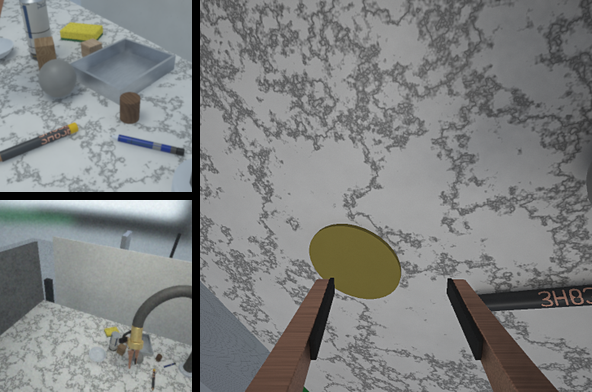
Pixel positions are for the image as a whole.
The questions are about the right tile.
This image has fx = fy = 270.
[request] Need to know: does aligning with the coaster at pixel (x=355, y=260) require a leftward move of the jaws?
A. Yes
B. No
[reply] A. Yes
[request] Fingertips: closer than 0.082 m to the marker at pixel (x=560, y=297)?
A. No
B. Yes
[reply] A. No
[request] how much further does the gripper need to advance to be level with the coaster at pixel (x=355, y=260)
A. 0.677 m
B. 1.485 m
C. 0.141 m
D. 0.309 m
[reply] C. 0.141 m
